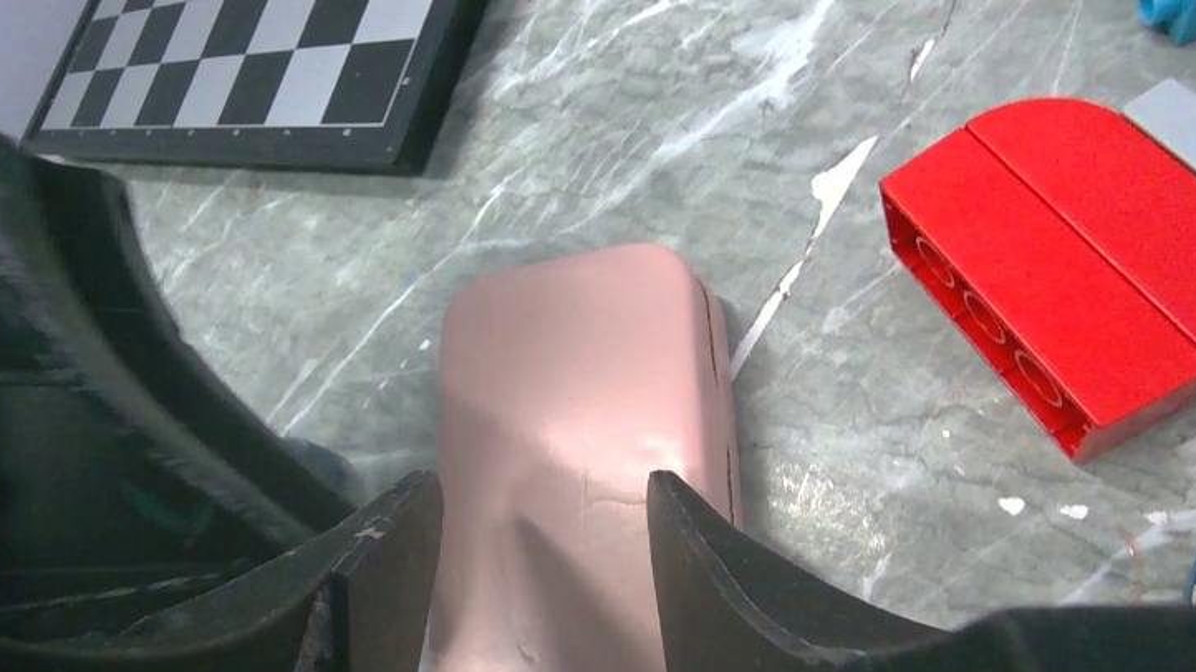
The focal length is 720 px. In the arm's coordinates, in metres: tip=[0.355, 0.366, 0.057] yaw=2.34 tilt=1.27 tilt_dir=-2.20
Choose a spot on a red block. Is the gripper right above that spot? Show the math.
Red block: pixel (1079, 252)
Going straight down, the gripper lands at: (571, 495)
Gap right in the picture ≈ 0.102 m
Gap up in the picture ≈ 0.033 m
Picture right, in the arm's axes = (cos(yaw), sin(yaw)) = (cos(2.34), sin(2.34)) = (-0.696, 0.718)
Picture up, in the arm's axes = (-sin(yaw), cos(yaw)) = (-0.718, -0.696)
Move = gap right × picture right + gap up × picture up = 0.102 × (-0.696, 0.718) + 0.033 × (-0.718, -0.696) = (-0.095, 0.050) m
New position = tip + move = (0.355, 0.366) + (-0.095, 0.050) = (0.260, 0.416) m
Length of the move = √((-0.095)² + 0.050²) = 0.107 m
Lined up (within 0.02 m)? 0.107 ≥ 0.02, so no
